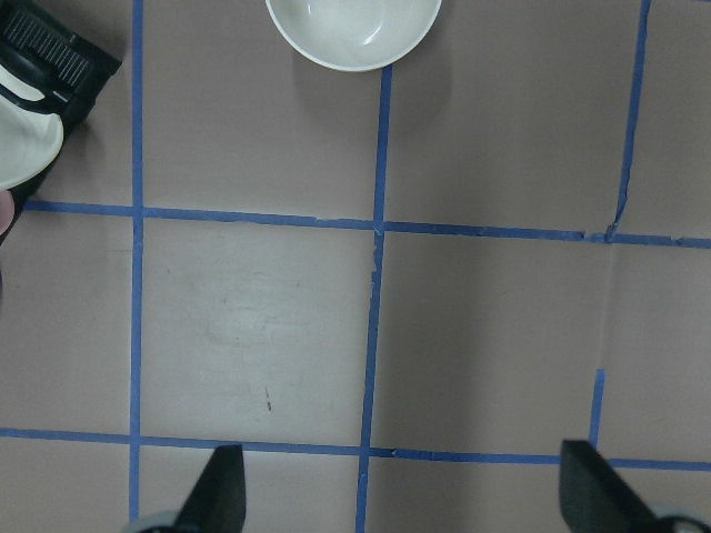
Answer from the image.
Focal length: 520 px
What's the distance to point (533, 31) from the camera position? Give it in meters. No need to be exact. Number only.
0.50
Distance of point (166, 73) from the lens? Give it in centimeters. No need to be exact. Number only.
50
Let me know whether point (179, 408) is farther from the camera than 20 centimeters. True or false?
True
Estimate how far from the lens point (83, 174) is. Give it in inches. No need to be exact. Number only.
20
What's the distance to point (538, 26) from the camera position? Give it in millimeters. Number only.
496
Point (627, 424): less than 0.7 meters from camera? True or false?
True
